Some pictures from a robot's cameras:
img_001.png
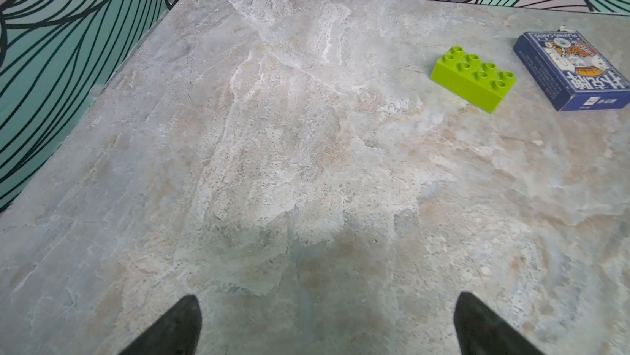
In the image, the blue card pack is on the right.
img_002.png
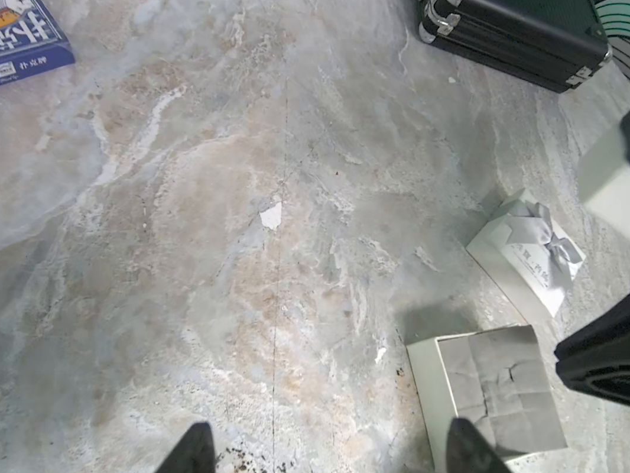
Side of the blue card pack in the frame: left.
